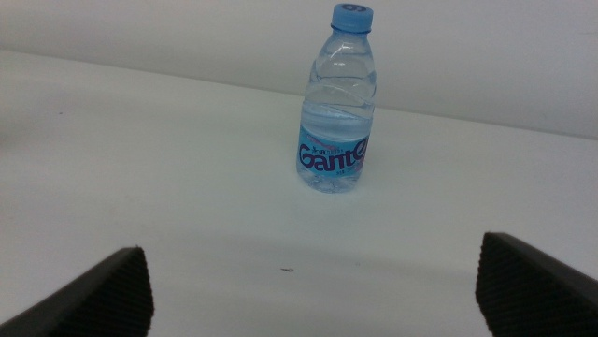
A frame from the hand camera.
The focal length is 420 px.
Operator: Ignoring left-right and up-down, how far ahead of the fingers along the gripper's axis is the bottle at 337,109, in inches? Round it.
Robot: 9
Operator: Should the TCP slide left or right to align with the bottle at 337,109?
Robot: right
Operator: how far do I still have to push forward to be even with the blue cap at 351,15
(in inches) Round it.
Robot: 9
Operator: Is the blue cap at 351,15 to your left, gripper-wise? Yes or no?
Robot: No
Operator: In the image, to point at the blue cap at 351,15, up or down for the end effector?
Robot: up
